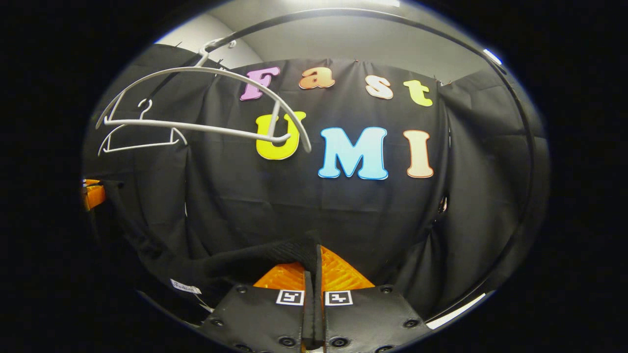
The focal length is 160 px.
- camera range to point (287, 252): 0.110 meters
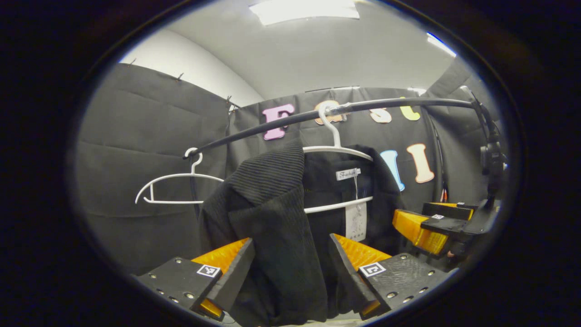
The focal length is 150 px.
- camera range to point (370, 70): 1.674 meters
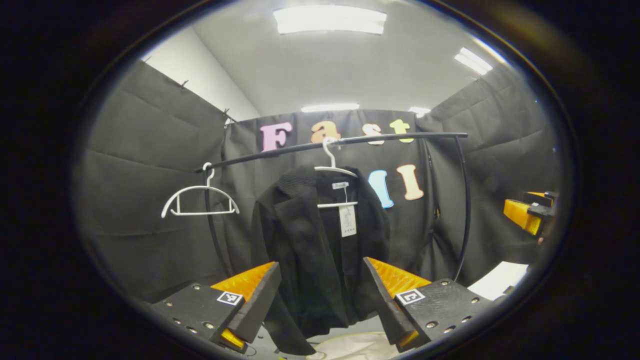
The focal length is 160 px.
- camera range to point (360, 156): 1.121 meters
